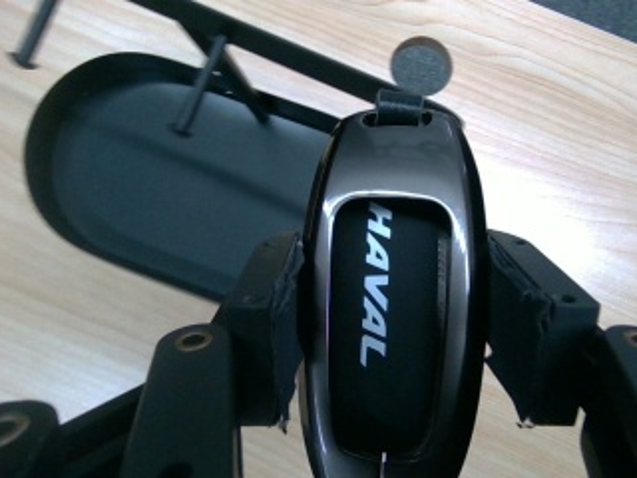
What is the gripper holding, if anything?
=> The gripper is holding a dark, glossy key fob marked HAVAL.
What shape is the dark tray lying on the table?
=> The tray is a long oval with rounded ends.
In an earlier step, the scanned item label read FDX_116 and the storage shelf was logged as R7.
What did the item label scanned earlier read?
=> The scanned item label read FDX_116.
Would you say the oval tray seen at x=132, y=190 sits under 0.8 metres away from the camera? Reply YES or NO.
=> YES.
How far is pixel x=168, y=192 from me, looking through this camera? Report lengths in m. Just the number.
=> 0.347
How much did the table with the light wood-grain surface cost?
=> The photo can't tell us what the table cost.
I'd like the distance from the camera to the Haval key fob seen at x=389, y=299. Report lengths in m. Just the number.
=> 0.082
